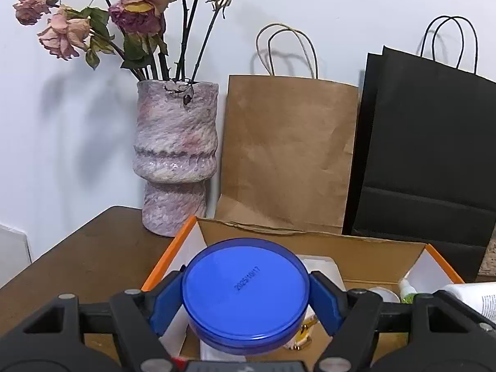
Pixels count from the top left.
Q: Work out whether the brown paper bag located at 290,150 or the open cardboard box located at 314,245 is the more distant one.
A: brown paper bag
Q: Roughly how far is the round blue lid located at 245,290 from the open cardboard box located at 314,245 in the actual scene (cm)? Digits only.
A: 27.1
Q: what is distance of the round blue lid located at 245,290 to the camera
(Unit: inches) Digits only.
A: 5.5
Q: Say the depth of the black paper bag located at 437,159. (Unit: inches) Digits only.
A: 14.9
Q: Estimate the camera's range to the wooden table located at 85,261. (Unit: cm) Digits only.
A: 38.2
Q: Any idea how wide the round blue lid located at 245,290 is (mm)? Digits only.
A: 60
